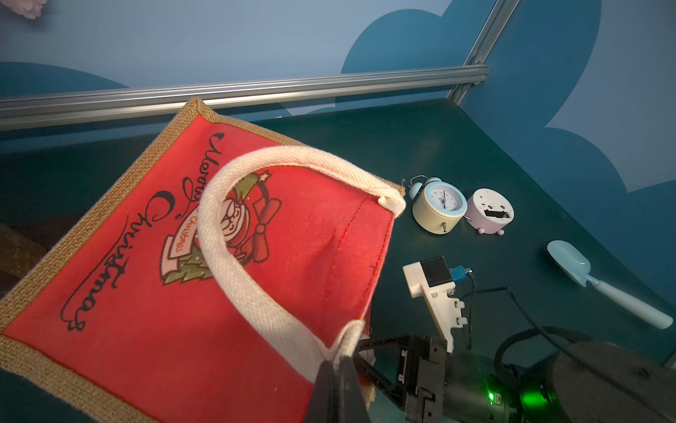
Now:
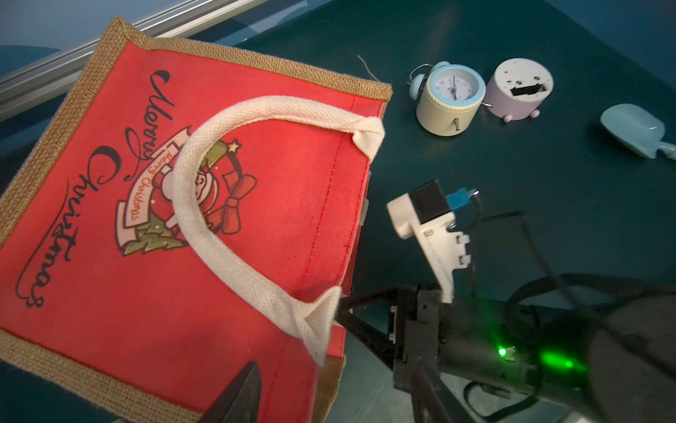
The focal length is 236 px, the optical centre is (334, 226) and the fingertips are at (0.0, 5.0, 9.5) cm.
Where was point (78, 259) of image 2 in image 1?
[123, 286]
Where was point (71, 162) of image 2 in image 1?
[134, 203]
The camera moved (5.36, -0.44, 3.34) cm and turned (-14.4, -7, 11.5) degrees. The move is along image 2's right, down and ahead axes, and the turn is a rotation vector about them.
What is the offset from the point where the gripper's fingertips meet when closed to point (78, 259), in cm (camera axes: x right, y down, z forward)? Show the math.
In image 1: (123, 286)
Lens distortion: small
Without the rotation = (123, 286) rotated by (14.4, 7, -11.5) degrees = (186, 256)
Parallax in x = 186 - 78 = 108 px
Pixels from centre = 186 - 334 = -148 px
Depth = (focal length · move right - pixels from centre · move ahead) / parallax = (236 · 5.36 - (-148) · 3.34) / 108 = (1264.96 - (-494.32)) / 108 = 1759.28 / 108 = 16.3 cm
Right of the camera ≈ -17.7 cm
Down from the camera ≈ 2.0 cm
From the fingertips = (right, down, depth) - fingertips = (-17.7, 2.0, 16.3) - (0.0, 5.0, 9.5) = (-17.7, -3.0, 6.8) cm
Between the fingers? no
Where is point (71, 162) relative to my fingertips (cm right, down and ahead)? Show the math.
In image 1: (134, 203)
Lens distortion: small
Without the rotation = (134, 203) rotated by (14.4, 7, -11.5) degrees = (167, 182)
Parallax in x = 167 - 71 = 96 px
Pixels from centre = 167 - 334 = -167 px
Depth = (focal length · move right - pixels from centre · move ahead) / parallax = (236 · 5.36 - (-167) · 3.34) / 96 = (1264.96 - (-557.78)) / 96 = 1822.74 / 96 = 19.0 cm
Right of the camera ≈ -21.1 cm
Down from the camera ≈ -4.9 cm
From the fingertips = (right, down, depth) - fingertips = (-21.1, -4.9, 19.0) - (0.0, 5.0, 9.5) = (-21.1, -9.9, 9.5) cm
Between the fingers? no
